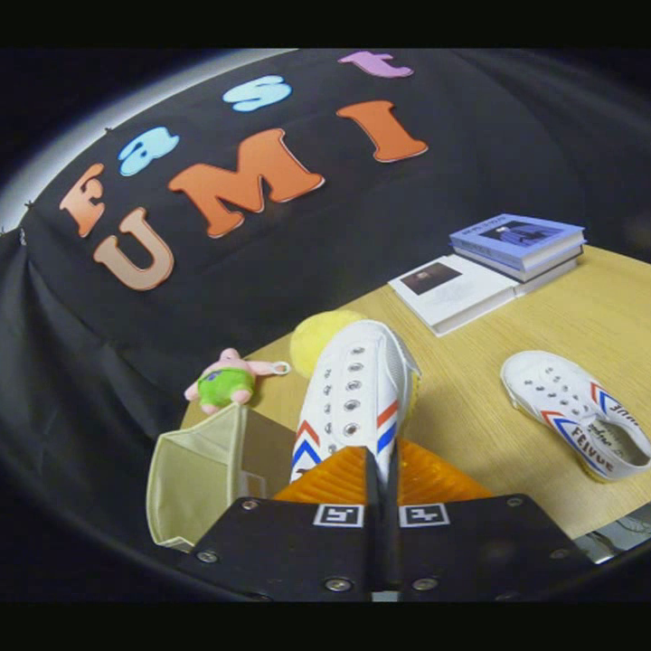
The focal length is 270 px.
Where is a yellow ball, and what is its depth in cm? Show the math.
Position in the image: (316, 335)
Edges: (292, 365), (342, 309)
Size in pixels = sqrt((342 - 292)^2 + (365 - 309)^2) = 75 px
Physical size ≈ 12.4 cm
Distance = focal length * physical size / size in pixels = 270 * 12.4 / 75 = 44.6 cm
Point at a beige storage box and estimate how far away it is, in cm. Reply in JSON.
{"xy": [194, 475], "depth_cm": 28.6}
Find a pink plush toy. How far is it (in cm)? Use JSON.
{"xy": [228, 377], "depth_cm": 48.3}
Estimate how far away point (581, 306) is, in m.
0.298
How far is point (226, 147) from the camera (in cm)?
48.3
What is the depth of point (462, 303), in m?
0.408
